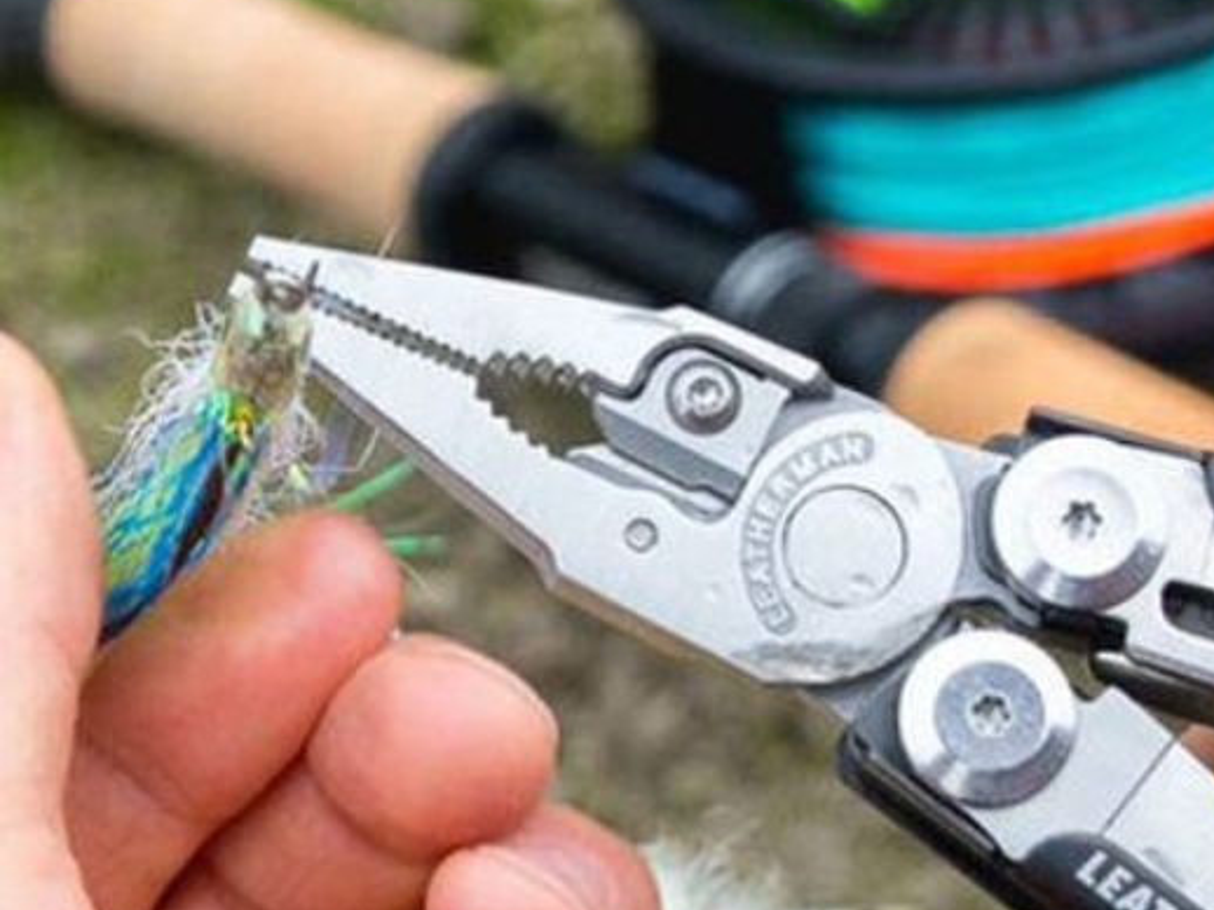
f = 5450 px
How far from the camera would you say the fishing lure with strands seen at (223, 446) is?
37.8 cm

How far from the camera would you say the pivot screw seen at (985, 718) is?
39.1 cm

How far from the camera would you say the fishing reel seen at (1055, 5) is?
69.0 cm

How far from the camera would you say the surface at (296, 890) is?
40.5 cm

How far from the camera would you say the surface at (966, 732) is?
39.1 cm

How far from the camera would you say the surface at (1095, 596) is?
39.4 cm

